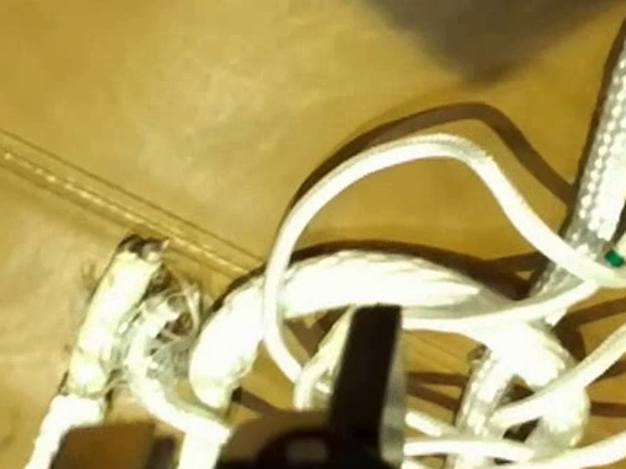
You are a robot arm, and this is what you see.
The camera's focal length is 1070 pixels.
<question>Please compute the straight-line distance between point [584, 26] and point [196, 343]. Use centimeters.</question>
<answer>About 17.4 cm apart.</answer>
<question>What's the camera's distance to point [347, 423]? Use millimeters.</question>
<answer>I'd say 125 mm.</answer>
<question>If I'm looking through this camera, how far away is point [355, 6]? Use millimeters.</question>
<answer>Close to 307 mm.</answer>
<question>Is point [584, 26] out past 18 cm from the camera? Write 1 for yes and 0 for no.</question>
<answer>1</answer>
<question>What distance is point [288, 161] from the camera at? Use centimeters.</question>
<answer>I'd say 34.1 cm.</answer>
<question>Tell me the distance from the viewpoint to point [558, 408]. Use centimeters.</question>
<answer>35.5 cm.</answer>
